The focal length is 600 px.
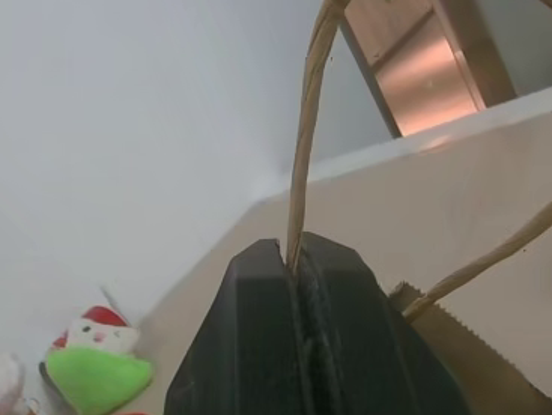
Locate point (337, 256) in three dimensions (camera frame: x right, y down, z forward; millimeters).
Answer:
(8, 7, 82)

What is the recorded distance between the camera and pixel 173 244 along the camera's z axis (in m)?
0.785

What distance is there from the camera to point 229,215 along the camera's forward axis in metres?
0.866

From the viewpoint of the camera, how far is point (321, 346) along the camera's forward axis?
67 mm

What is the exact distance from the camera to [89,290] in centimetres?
67.2

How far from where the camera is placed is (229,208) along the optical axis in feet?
2.850

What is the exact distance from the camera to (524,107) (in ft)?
2.357

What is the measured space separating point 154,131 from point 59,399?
1.247 feet

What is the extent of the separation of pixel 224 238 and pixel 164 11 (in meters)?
0.341

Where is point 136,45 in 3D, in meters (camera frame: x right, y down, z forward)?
(-0.194, -0.224, 0.820)

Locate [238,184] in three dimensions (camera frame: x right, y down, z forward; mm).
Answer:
(-57, -34, 892)

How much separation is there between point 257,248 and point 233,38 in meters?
0.918

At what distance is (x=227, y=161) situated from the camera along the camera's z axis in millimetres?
887

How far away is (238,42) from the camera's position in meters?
0.966

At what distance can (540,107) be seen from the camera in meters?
0.690
